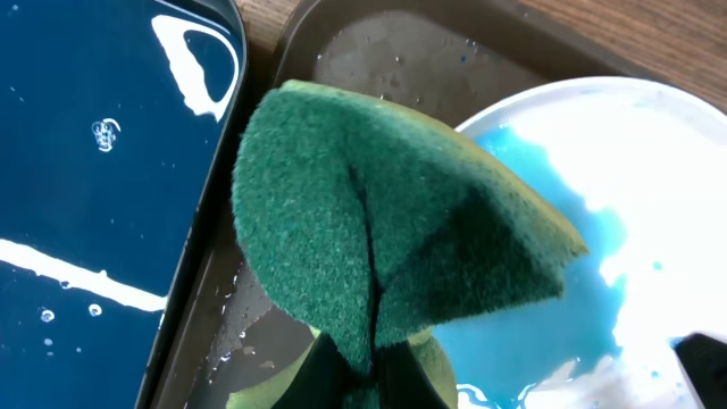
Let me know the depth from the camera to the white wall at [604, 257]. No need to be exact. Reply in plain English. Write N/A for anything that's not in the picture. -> N/A
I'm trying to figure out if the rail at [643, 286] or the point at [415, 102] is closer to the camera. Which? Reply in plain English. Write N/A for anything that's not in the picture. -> N/A
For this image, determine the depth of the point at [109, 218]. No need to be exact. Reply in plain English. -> Maybe 15 cm.
